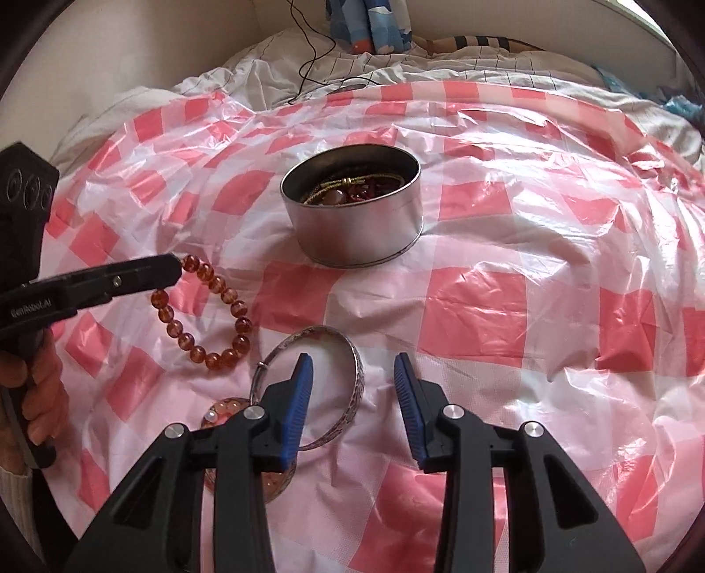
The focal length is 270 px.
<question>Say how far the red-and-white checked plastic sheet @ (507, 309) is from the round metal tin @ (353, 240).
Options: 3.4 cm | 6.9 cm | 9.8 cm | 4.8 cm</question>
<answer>9.8 cm</answer>
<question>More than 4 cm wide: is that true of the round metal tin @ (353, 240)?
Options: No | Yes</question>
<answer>Yes</answer>
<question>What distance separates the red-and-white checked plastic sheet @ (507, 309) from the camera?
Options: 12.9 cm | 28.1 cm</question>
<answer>12.9 cm</answer>
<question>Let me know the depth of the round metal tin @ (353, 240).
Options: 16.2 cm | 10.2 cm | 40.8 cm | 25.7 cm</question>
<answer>16.2 cm</answer>
